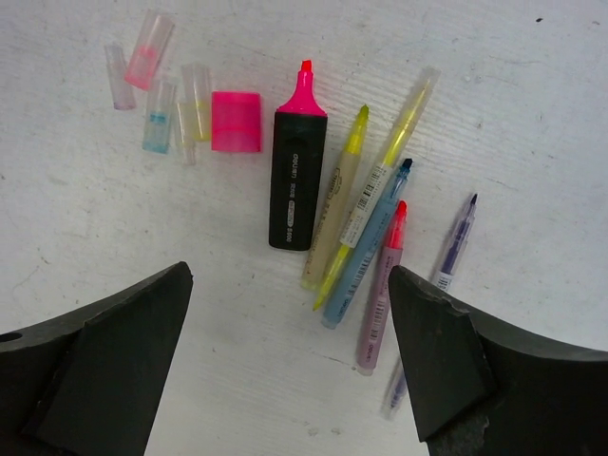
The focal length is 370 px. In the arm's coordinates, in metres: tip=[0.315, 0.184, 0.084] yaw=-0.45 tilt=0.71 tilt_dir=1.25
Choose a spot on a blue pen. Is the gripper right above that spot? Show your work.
Blue pen: pixel (374, 232)
Going straight down, the gripper lands at: (304, 244)
Error right in the picture ≈ 0.038 m
Error up in the picture ≈ 0.008 m
Picture right, in the arm's axes = (cos(yaw), sin(yaw)) = (cos(-0.45), sin(-0.45)) = (0.900, -0.435)
Picture up, in the arm's axes = (-sin(yaw), cos(yaw)) = (0.435, 0.900)
Move = error right * picture right + error up * picture up = 0.038 * (0.900, -0.435) + 0.008 * (0.435, 0.900) = (0.038, -0.009) m
New position = tip + move = (0.315, 0.184) + (0.038, -0.009) = (0.353, 0.175) m
Length of the move = sqrt(0.038^2 + (-0.009)^2) = 0.039 m
Lined up (within 0.02 m)? 0.039 >= 0.02, so no
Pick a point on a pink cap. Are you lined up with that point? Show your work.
Pink cap: pixel (235, 109)
Going straight down, the gripper lands at: (304, 244)
Error right in the picture ≈ -0.037 m
Error up in the picture ≈ 0.071 m
Picture right, in the arm's axes = (cos(yaw), sin(yaw)) = (cos(-0.45), sin(-0.45)) = (0.900, -0.435)
Picture up, in the arm's axes = (-sin(yaw), cos(yaw)) = (0.435, 0.900)
Move = error right * picture right + error up * picture up = -0.037 * (0.900, -0.435) + 0.071 * (0.435, 0.900) = (-0.002, 0.080) m
New position = tip + move = (0.315, 0.184) + (-0.002, 0.080) = (0.313, 0.264) m
Length of the move = sqrt((-0.002)^2 + 0.080^2) = 0.080 m
Lined up (within 0.02 m)? 0.080 >= 0.02, so no
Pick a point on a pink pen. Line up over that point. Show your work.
Pink pen: pixel (372, 332)
Going straight down, the gripper lands at: (304, 244)
Error right in the picture ≈ 0.040 m
Error up in the picture ≈ -0.051 m
Picture right, in the arm's axes = (cos(yaw), sin(yaw)) = (cos(-0.45), sin(-0.45)) = (0.900, -0.435)
Picture up, in the arm's axes = (-sin(yaw), cos(yaw)) = (0.435, 0.900)
Move = error right * picture right + error up * picture up = 0.040 * (0.900, -0.435) + (-0.051) * (0.435, 0.900) = (0.014, -0.063) m
New position = tip + move = (0.315, 0.184) + (0.014, -0.063) = (0.329, 0.121) m
Length of the move = sqrt(0.014^2 + (-0.063)^2) = 0.065 m
Lined up before the move (within 0.02 m)? 0.065 >= 0.02, so no
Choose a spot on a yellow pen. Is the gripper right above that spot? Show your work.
Yellow pen: pixel (343, 178)
Going straight down, the gripper lands at: (304, 244)
Error right in the picture ≈ 0.020 m
Error up in the picture ≈ 0.036 m
Picture right, in the arm's axes = (cos(yaw), sin(yaw)) = (cos(-0.45), sin(-0.45)) = (0.900, -0.435)
Picture up, in the arm's axes = (-sin(yaw), cos(yaw)) = (0.435, 0.900)
Move = error right * picture right + error up * picture up = 0.020 * (0.900, -0.435) + 0.036 * (0.435, 0.900) = (0.034, 0.024) m
New position = tip + move = (0.315, 0.184) + (0.034, 0.024) = (0.349, 0.208) m
Length of the move = sqrt(0.034^2 + 0.024^2) = 0.042 m
Lined up (within 0.02 m)? 0.042 >= 0.02, so no
